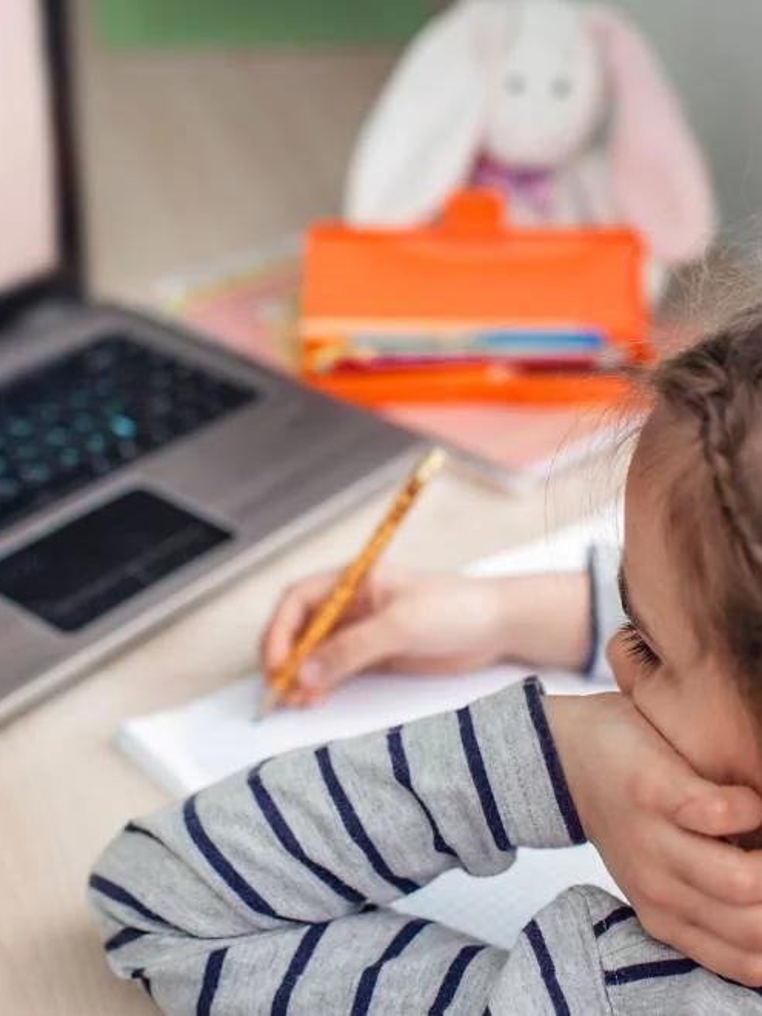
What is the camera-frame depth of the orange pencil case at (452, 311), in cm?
91.5
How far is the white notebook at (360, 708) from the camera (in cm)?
65.4
